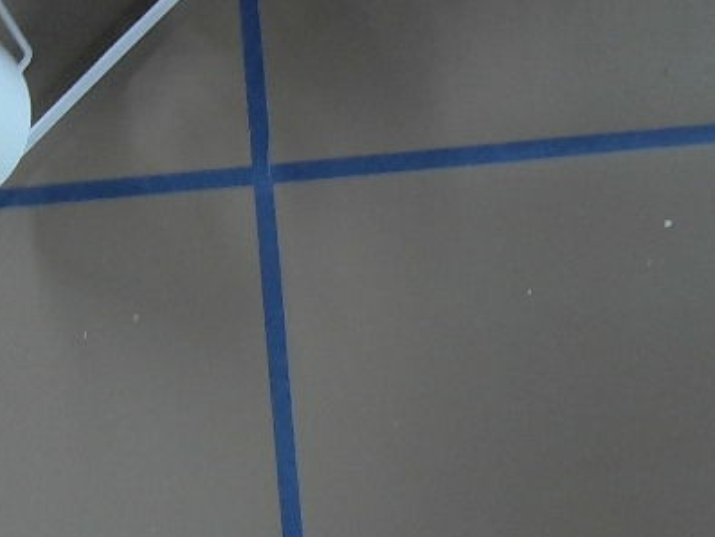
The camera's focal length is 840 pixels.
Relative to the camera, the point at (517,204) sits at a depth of forty-four centimetres.
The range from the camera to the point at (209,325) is forty-one centimetres.
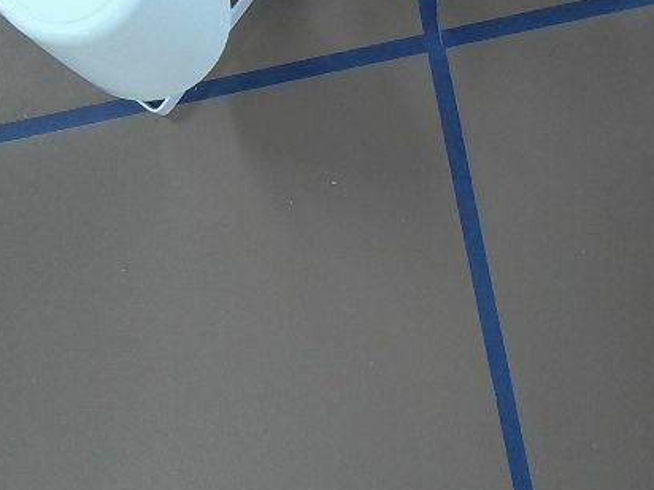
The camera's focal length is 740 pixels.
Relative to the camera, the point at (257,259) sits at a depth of forty-one centimetres.
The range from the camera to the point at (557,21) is thirty-eight centimetres.
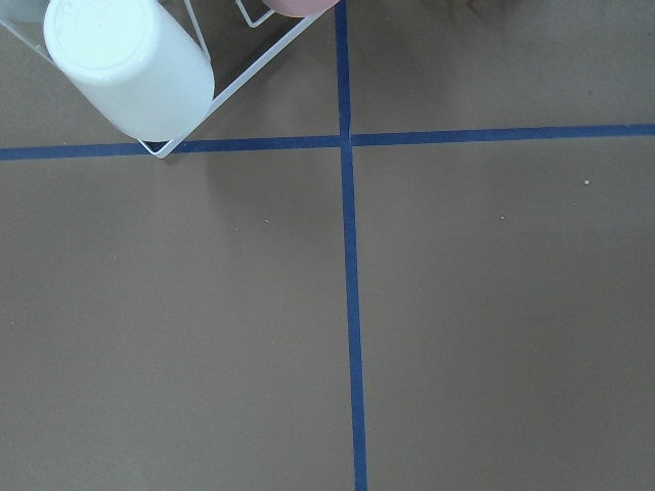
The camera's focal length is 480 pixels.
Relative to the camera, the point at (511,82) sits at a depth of forty centimetres.
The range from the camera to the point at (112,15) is twenty-three centimetres.
